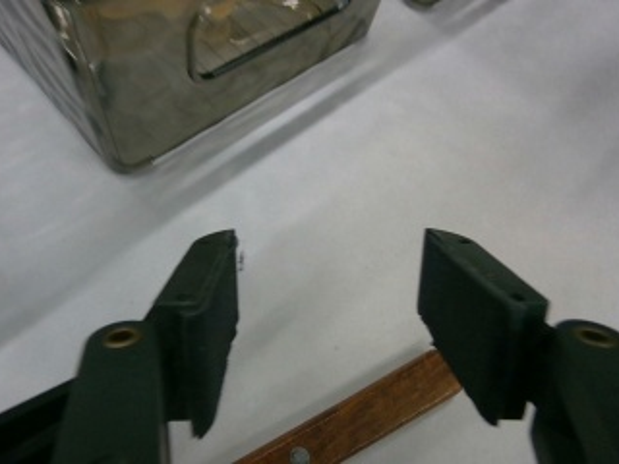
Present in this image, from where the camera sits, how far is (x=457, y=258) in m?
0.086

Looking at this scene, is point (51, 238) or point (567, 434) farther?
point (51, 238)

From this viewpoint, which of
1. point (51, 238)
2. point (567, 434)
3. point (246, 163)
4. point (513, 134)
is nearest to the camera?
point (567, 434)

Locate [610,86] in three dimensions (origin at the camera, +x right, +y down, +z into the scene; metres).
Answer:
(0.174, -0.085, 0.247)

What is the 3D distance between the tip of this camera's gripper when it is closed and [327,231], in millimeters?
55

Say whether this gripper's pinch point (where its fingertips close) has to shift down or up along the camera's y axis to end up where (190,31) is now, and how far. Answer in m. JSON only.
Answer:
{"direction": "up", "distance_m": 0.067}

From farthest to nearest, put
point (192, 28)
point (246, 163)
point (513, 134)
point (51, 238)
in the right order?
point (513, 134), point (246, 163), point (51, 238), point (192, 28)

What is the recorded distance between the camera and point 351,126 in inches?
7.60

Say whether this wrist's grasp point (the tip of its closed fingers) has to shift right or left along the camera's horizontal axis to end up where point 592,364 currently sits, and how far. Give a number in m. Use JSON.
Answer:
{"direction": "right", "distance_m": 0.035}

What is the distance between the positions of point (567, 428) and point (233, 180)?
0.136 metres

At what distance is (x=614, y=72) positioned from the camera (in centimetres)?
25.3

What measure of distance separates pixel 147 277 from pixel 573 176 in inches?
7.94

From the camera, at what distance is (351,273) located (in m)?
0.162

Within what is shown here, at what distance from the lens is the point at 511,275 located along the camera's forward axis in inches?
3.12

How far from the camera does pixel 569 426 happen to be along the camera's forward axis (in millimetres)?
62

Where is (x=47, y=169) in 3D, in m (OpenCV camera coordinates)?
(-0.099, -0.024, 0.153)

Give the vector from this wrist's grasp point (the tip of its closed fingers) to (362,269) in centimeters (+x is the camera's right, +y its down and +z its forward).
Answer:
(1.4, 0.8, 5.1)

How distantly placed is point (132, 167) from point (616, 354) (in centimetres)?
15.3

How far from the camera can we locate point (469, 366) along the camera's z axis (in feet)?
0.269

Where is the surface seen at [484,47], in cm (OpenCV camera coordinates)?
(9.8, -10.4, 23.8)

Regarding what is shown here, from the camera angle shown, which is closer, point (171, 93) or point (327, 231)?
point (171, 93)

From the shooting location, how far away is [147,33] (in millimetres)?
112

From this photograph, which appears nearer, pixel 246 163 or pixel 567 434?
pixel 567 434

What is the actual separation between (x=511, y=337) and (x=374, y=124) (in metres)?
0.143

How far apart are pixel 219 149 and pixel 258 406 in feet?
0.330

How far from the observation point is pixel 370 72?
211 mm

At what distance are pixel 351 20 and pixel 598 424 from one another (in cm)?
18.6
